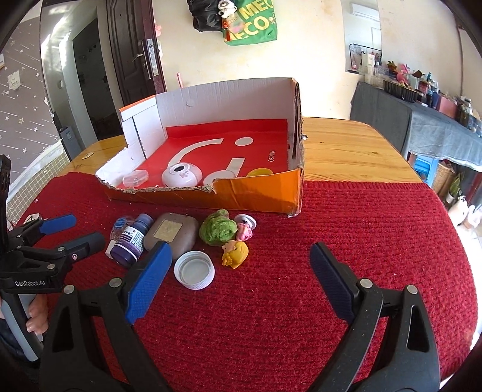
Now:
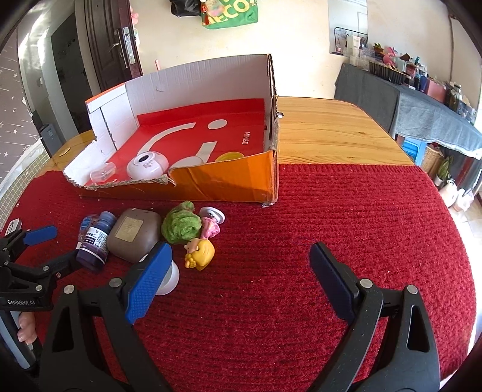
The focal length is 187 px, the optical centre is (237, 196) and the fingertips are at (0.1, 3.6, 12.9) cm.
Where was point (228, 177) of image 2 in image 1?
[262, 189]
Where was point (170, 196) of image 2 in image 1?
[205, 203]
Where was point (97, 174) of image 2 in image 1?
[130, 179]
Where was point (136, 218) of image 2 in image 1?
[175, 221]
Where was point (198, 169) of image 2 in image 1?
[239, 181]
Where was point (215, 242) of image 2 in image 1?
[248, 244]
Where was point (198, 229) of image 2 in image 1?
[234, 232]
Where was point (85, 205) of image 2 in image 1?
[115, 207]
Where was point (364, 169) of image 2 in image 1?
[376, 186]
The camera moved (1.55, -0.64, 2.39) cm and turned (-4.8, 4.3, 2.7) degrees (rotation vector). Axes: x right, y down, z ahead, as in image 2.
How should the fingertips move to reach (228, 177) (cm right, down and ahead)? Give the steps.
Same point in image 1: (262, 189)
Lens distortion: small
Corrected for the turn = (262, 189) rotated by (4.8, -4.3, -2.7) degrees = (247, 172)
Disparity in x = 247 − 228 = 19 px
Pixels from centre = 247 − 237 = 10 px
Depth = (focal length × move right − pixels from centre × move ahead) / disparity = (187 × 1.55 − 10 × 2.39) / 19 = (289.85 − 23.9) / 19 = 265.95 / 19 = 14.0 cm
Right of the camera = (x − centre x) × depth / focal length = (228 − 237) × 14.0 / 187 = -0.7 cm
Down from the camera = (y − centre y) × depth / focal length = (177 − 196) × 14.0 / 187 = -1.4 cm
From the fingertips = (right, down, depth) − fingertips = (-0.7, -1.4, 14.0) − (0.1, 3.6, 12.9) = (-0.8, -5.0, 1.1) cm
Would closing now pinch that exact spot? no
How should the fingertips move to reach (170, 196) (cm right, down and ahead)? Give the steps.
Same point in image 1: (205, 203)
Lens distortion: too large to triangulate
Estimated depth ≈ 17.2 cm
Right of the camera ≈ -6.5 cm
Down from the camera ≈ 0.0 cm
From the fingertips = (right, down, depth) − fingertips = (-6.5, 0.0, 17.2) − (0.1, 3.6, 12.9) = (-6.6, -3.6, 4.3) cm
Would closing now pinch that exact spot? no
